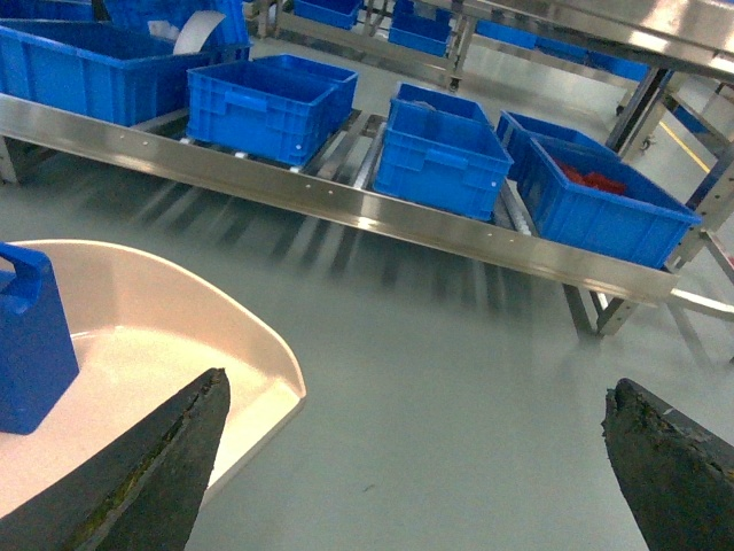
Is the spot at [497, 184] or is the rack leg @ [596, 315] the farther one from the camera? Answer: rack leg @ [596, 315]
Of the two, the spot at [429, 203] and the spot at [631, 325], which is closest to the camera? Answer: spot at [429, 203]
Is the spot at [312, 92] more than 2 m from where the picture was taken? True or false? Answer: False
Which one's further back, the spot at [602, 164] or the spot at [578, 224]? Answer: spot at [602, 164]
